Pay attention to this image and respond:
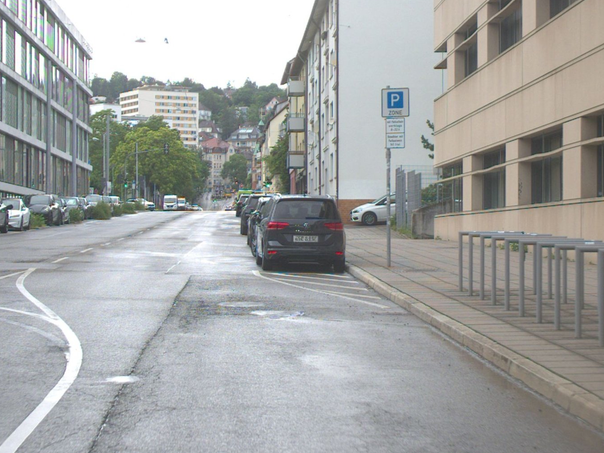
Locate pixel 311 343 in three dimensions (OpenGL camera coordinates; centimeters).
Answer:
(10, -122, -1611)

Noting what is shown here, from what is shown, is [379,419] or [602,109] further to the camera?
[602,109]

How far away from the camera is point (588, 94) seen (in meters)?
33.1

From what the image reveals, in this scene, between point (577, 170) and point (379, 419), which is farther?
point (577, 170)

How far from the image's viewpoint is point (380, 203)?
246 ft

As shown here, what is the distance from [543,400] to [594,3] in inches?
844

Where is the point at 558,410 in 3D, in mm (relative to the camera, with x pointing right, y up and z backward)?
(1971, -1401, -11912)

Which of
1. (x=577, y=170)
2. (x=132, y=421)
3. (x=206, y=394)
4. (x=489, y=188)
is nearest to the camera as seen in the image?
(x=132, y=421)

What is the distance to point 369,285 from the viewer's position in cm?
2747

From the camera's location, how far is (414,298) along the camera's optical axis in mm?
22400

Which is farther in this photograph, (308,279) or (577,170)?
(577,170)

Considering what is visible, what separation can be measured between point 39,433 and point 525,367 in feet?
16.2

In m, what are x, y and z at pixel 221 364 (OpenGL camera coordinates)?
(-0.73, -1.25, -13.91)

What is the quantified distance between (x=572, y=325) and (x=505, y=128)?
91.5 feet

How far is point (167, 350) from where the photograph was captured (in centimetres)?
1512

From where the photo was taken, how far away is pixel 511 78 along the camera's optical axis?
42548 millimetres

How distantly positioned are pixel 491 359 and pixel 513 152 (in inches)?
1136

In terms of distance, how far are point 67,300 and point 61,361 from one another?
7.83 metres

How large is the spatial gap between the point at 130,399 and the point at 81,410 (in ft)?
2.07

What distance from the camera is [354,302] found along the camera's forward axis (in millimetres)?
22414

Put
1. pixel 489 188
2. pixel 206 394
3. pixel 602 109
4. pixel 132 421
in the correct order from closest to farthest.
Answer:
pixel 132 421 → pixel 206 394 → pixel 602 109 → pixel 489 188

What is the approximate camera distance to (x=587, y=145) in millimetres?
33250

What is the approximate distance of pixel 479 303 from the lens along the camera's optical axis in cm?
2069
